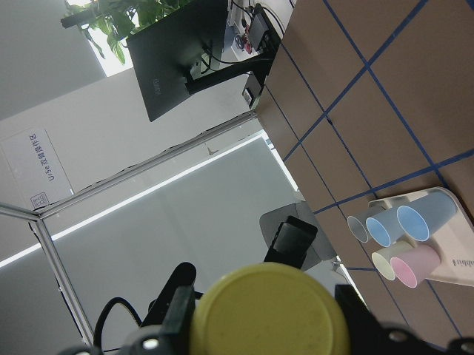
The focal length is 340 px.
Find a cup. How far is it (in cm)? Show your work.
Position in the image: (420, 217)
Opposite edges: (405, 230), (445, 194)
Apparent size = sqrt((445 - 405)^2 + (230 - 194)^2) = 54 px
Actual size ≈ 10.3 cm
Depth = focal length * actual size / apparent size = 340 * 10.3 / 54 = 64.9 cm
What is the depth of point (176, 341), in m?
0.11
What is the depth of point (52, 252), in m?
1.19
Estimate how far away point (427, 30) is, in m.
0.54
